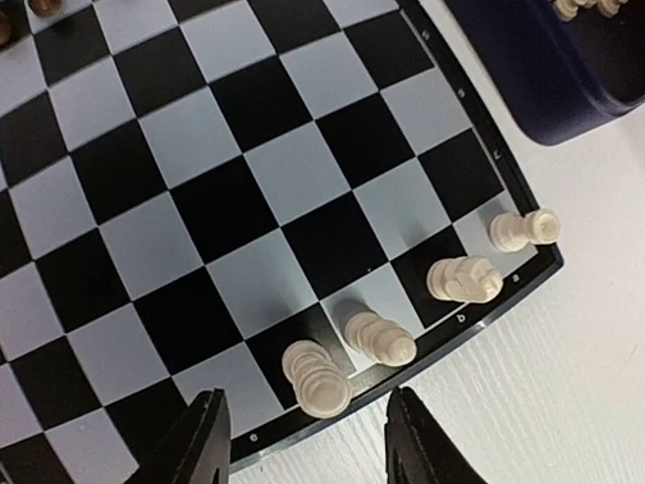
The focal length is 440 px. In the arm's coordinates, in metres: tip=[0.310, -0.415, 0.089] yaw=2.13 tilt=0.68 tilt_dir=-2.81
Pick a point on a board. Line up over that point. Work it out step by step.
Board: at (237, 150)
Where the gripper would land: (291, 391)
Offset right in the image ≈ -0.016 m
Offset up in the image ≈ 0.081 m
Image right, in the arm's axes = (cos(yaw), sin(yaw)) = (cos(2.13), sin(2.13)) = (-0.531, 0.848)
Image up, in the arm's axes = (-sin(yaw), cos(yaw)) = (-0.848, -0.531)
Move = offset right · image right + offset up · image up = -0.016 · (-0.531, 0.848) + 0.081 · (-0.848, -0.531) = (-0.060, -0.057) m
New position = tip + move = (0.310, -0.415) + (-0.060, -0.057) = (0.250, -0.472) m
Length of the move = √((-0.060)² + (-0.057)²) = 0.083 m
Lined up before moving (within 0.02 m)? 0.083 ≥ 0.02, so no
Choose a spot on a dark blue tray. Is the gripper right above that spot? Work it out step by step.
Dark blue tray: at (567, 78)
Where the gripper would land: (291, 391)
Offset right in the image ≈ 0.117 m
Offset up in the image ≈ 0.112 m
Image right, in the arm's axes = (cos(yaw), sin(yaw)) = (cos(2.13), sin(2.13)) = (-0.531, 0.848)
Image up, in the arm's axes = (-sin(yaw), cos(yaw)) = (-0.848, -0.531)
Move = offset right · image right + offset up · image up = 0.117 · (-0.531, 0.848) + 0.112 · (-0.848, -0.531) = (-0.157, 0.040) m
New position = tip + move = (0.310, -0.415) + (-0.157, 0.040) = (0.153, -0.375) m
Length of the move = √((-0.157)² + 0.040²) = 0.162 m
Lined up (within 0.02 m)? 0.162 ≥ 0.02, so no
